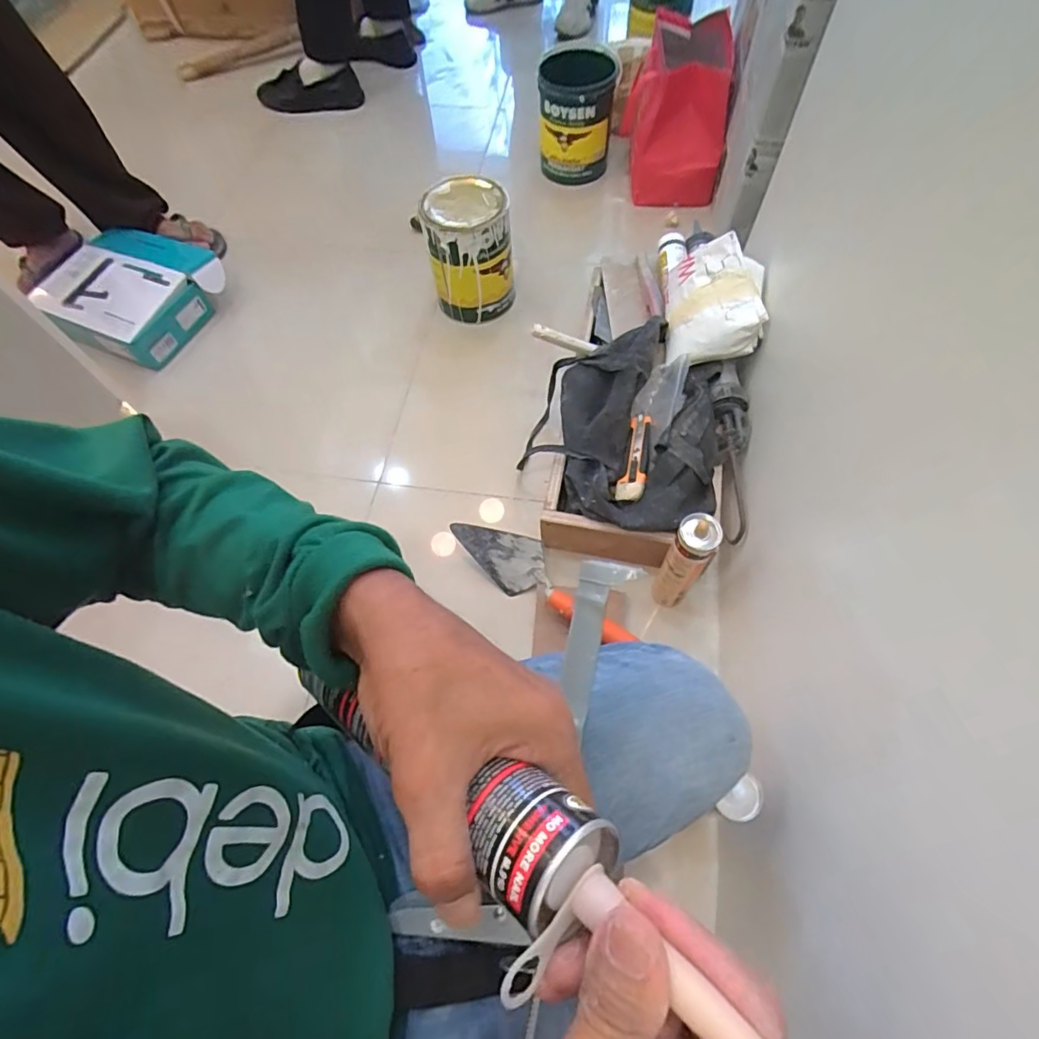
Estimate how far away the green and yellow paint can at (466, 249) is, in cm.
106.3
